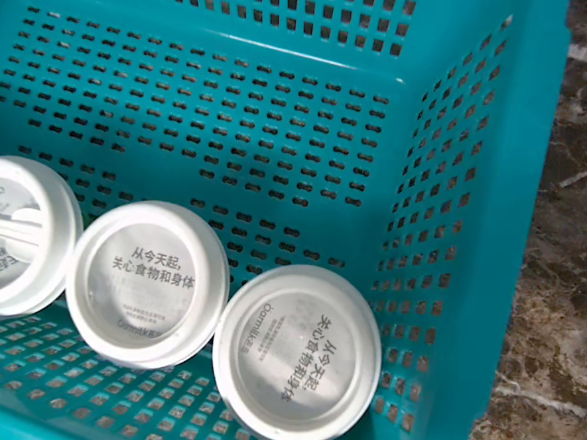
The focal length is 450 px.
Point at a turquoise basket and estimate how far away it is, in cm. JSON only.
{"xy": [268, 39], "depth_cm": 28.0}
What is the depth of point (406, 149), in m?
0.259
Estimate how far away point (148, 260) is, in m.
0.198
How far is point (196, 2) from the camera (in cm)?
27.6
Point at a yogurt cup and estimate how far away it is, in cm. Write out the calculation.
Pixel: (295, 340)
Edge pixels: (213, 356), (380, 356)
Apparent size = 380 - 213 = 167 px
True size: about 6.8 cm
Distance = focal length * true size / apparent size = 450 * 6.8 / 167 = 18.3 cm
